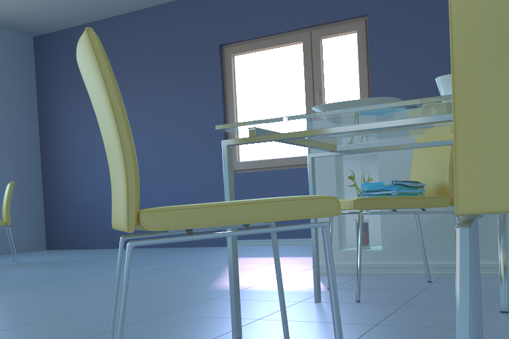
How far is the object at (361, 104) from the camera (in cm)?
152.6
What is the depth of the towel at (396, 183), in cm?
234.0
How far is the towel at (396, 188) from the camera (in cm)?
234.2
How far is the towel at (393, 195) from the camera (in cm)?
234.5
